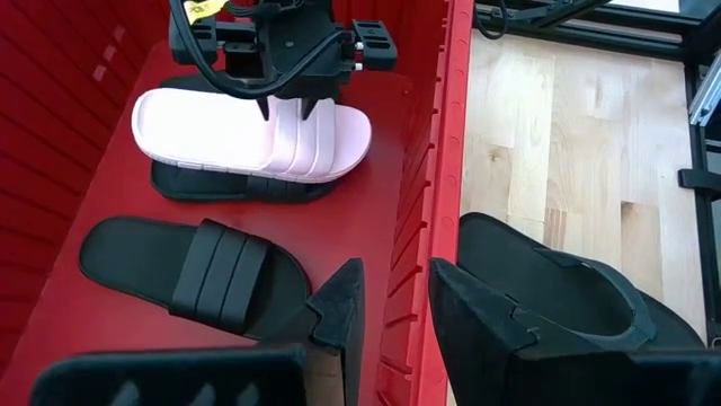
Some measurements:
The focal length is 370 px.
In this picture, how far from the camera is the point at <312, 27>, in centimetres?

26.9 cm.

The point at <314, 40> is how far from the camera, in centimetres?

26.5 cm.

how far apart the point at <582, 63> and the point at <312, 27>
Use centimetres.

47.0 cm.

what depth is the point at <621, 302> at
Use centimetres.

36.1 cm.

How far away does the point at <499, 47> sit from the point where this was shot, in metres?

0.557 m.

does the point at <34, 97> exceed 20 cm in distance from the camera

Yep.

